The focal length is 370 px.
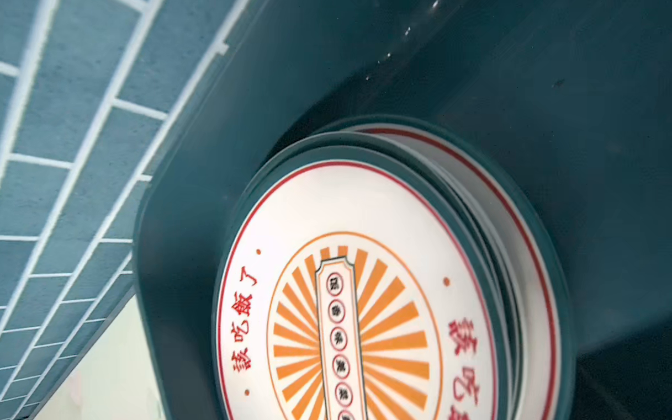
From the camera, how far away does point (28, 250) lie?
1.040 feet

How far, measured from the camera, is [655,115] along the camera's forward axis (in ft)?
0.481

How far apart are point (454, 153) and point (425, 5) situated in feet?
0.262

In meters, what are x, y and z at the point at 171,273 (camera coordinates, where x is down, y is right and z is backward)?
(0.042, -0.112, -0.248)

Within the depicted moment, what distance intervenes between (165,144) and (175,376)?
6.44 inches

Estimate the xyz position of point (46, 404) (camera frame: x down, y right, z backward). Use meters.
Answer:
(0.305, -0.485, -0.576)

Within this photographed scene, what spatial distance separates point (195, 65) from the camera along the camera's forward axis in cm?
25.4

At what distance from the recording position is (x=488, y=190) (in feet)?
0.507

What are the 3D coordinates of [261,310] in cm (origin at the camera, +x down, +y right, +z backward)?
(5.8, -4.4, -21.5)

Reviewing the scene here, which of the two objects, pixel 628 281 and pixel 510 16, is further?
pixel 510 16

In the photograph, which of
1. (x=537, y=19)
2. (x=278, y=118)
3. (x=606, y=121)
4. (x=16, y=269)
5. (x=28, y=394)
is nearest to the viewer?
(x=606, y=121)

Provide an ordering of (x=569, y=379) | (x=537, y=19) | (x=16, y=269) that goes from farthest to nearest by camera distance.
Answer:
(x=16, y=269) > (x=537, y=19) > (x=569, y=379)

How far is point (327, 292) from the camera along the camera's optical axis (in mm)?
187

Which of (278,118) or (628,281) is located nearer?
(628,281)

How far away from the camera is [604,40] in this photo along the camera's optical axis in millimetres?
160

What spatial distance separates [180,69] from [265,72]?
0.081m

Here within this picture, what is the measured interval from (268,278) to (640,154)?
17.7cm

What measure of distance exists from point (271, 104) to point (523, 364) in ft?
0.565

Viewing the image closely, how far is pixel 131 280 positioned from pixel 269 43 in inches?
13.95

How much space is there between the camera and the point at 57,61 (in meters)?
0.214

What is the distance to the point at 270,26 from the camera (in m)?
0.187

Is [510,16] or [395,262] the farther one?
[510,16]

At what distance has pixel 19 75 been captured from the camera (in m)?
0.211
